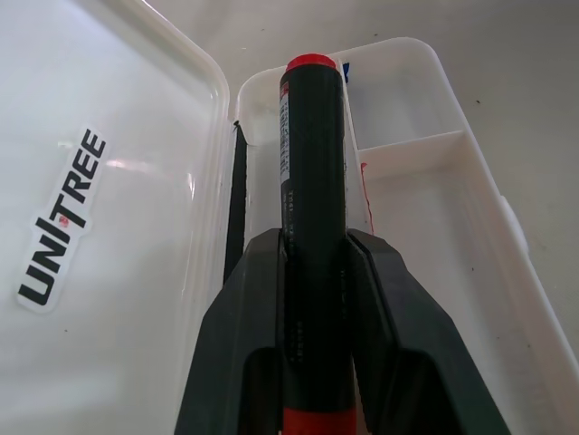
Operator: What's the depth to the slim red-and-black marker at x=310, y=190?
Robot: 3.7 inches, roughly.
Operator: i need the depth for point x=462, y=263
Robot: Somewhere near 4.7 inches.
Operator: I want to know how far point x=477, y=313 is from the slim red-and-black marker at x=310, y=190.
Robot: Roughly 2.6 inches in a straight line.
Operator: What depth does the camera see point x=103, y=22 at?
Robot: Close to 5.3 inches.
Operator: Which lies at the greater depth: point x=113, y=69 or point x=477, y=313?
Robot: Point x=113, y=69 is further away.
